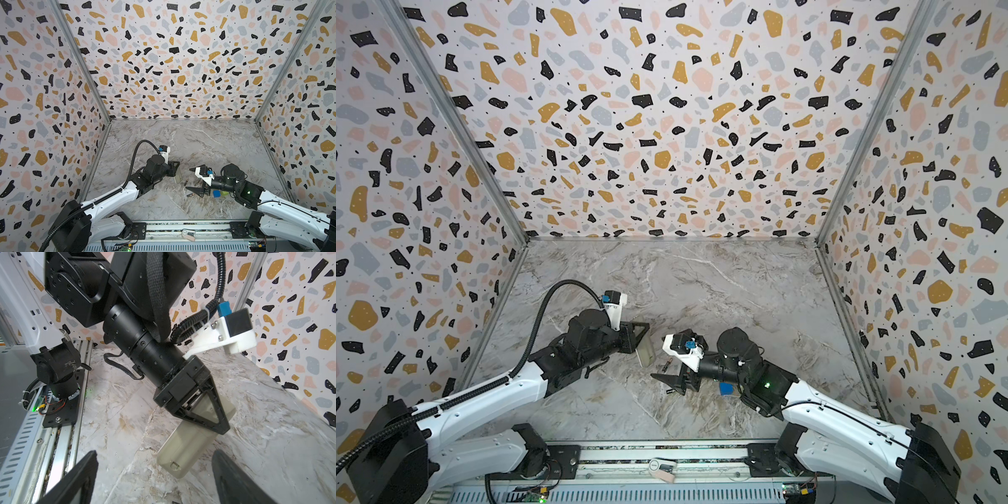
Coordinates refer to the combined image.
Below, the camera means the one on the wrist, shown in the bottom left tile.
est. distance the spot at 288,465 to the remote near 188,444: 32cm.
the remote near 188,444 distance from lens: 20cm.
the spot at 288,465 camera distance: 36cm.
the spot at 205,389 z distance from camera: 17cm.
